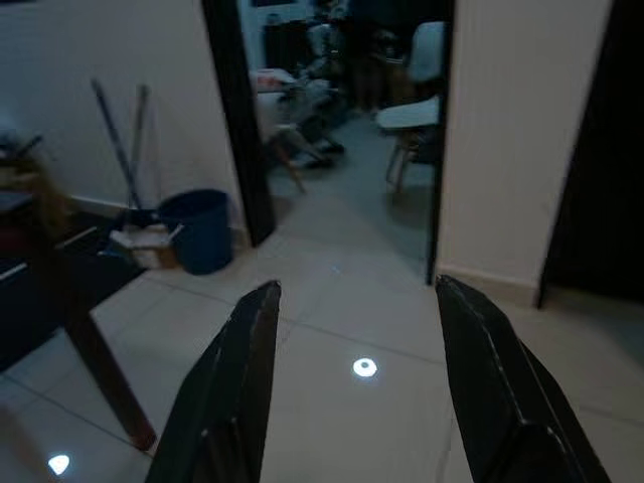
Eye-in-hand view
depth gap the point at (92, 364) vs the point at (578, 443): 764 mm
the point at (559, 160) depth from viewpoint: 1019 mm
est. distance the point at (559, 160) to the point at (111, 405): 1214 mm
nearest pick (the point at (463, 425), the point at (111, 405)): the point at (463, 425)
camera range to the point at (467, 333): 89 mm
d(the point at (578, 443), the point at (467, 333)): 29 mm
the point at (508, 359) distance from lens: 75 mm
